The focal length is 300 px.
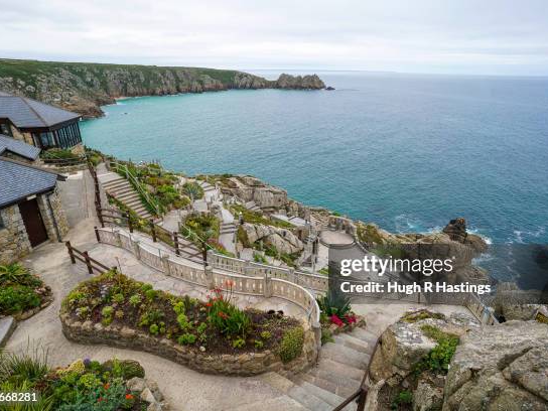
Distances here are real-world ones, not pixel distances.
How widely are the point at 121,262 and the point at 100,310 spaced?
14.2 ft

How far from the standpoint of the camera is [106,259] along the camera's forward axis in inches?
656

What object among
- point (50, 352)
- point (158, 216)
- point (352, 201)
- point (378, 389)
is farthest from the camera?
point (352, 201)

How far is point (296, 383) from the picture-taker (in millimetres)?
10775

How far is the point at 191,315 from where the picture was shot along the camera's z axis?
1149 cm

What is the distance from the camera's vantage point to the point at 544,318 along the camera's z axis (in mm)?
15806

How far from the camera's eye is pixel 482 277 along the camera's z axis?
114 feet

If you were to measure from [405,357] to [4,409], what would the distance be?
36.1 feet

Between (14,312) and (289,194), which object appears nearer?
(14,312)

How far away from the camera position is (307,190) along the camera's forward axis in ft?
190

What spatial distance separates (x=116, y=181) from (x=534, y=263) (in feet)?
163

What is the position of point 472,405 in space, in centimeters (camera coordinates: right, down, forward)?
(387, 389, 594)

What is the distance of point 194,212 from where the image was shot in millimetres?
27319

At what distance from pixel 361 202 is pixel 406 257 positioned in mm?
18217

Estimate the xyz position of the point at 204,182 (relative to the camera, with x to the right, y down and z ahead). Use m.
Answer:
(-8.53, -2.79, 37.63)

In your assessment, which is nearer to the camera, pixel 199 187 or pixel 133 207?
pixel 133 207

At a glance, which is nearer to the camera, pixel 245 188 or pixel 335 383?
pixel 335 383

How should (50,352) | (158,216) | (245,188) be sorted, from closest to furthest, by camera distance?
(50,352), (158,216), (245,188)

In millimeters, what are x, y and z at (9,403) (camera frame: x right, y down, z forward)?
(-6369, 4768, 7316)

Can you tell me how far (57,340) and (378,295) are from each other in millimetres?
16764

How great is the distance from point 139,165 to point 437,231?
41663 mm

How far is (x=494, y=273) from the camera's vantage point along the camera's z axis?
3694 centimetres

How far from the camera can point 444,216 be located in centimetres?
4878
